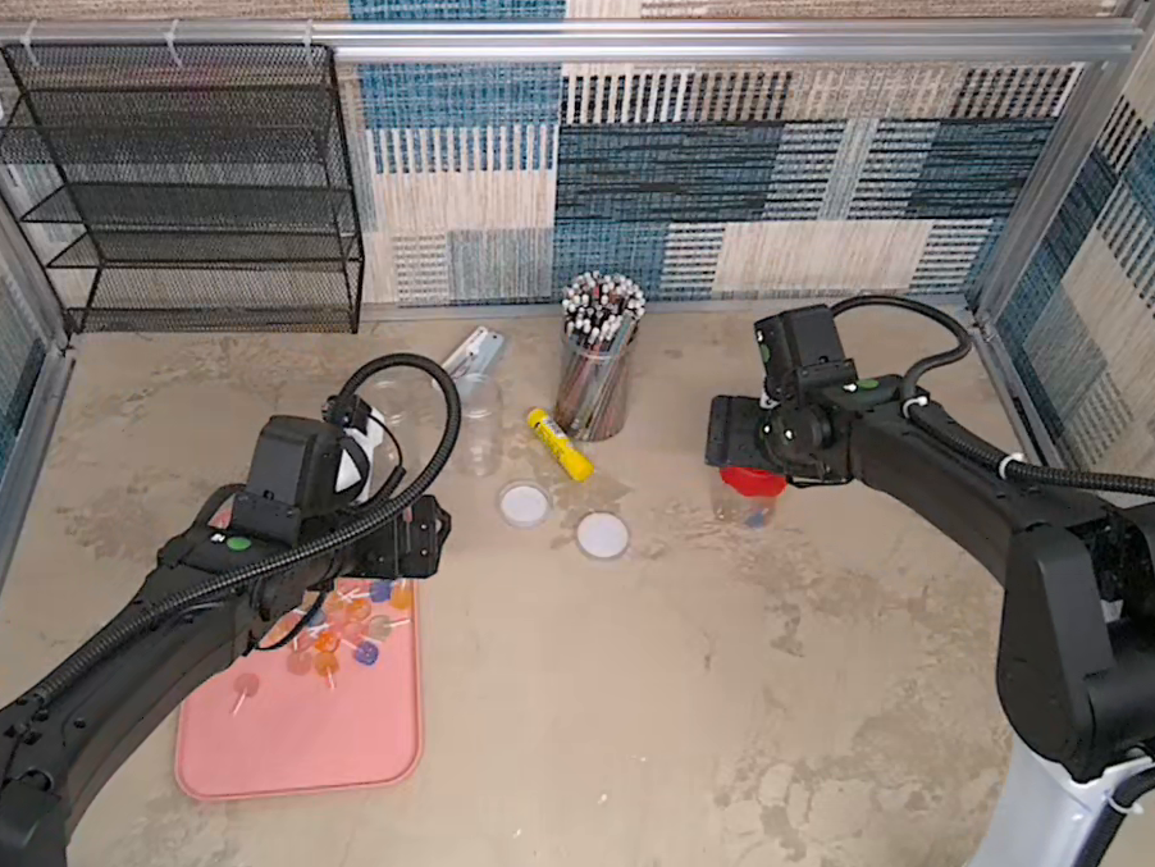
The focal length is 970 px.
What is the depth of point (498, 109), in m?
1.062
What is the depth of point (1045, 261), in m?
1.157
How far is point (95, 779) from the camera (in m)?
0.486
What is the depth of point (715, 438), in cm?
91.1
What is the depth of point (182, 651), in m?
0.549
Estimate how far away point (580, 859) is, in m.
0.828
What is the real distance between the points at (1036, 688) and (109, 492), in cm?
90.4
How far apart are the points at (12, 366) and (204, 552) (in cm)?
70.0
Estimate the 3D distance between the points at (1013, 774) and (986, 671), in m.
0.368
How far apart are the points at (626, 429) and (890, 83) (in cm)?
46.7
